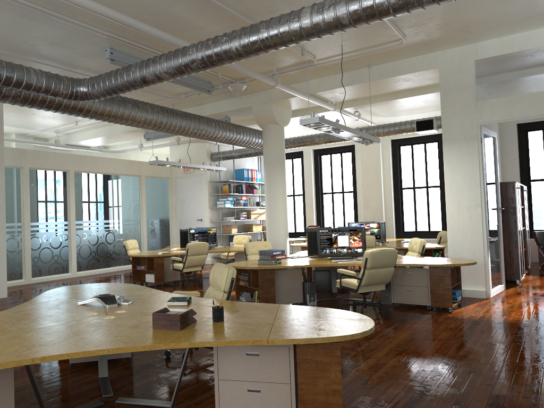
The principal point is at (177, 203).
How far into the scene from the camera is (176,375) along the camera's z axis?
183 inches

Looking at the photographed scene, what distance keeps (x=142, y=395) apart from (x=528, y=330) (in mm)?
5038

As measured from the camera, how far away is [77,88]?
6.99 metres

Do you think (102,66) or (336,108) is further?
(336,108)

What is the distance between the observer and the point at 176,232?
16.7m

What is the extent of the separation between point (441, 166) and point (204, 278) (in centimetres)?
866

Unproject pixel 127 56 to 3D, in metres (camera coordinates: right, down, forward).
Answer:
(-0.86, -2.54, 8.10)

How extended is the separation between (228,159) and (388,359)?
1124 centimetres

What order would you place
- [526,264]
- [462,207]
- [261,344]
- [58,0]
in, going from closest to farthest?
[261,344] → [58,0] → [462,207] → [526,264]

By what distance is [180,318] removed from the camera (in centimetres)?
339

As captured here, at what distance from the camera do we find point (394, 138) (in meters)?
15.6

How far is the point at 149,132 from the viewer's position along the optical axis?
1390cm

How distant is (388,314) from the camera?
22.8 ft

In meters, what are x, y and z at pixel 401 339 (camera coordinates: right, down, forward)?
(2.71, 1.63, 5.69)

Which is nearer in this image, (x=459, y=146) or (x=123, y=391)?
(x=123, y=391)

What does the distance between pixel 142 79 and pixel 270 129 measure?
5429 mm

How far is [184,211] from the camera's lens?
1654 cm

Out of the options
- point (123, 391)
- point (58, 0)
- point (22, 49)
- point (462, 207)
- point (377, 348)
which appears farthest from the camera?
point (462, 207)

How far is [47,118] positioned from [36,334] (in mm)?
10500

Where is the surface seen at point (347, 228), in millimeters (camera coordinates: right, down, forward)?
(2955, 422, 8225)

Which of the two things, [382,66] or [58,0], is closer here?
[58,0]

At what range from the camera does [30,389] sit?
14.4 ft

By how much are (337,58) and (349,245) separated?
11.5 ft
